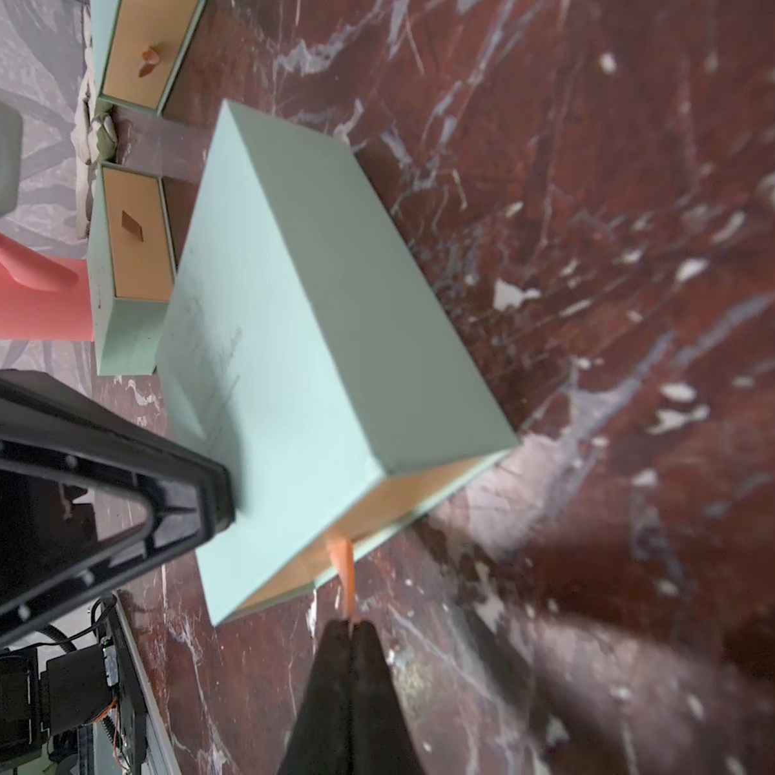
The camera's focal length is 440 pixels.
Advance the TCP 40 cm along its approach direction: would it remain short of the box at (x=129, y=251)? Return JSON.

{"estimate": false}

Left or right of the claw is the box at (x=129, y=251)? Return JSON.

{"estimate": "left"}

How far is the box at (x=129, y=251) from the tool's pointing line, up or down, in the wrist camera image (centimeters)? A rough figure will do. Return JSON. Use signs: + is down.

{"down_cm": -4}

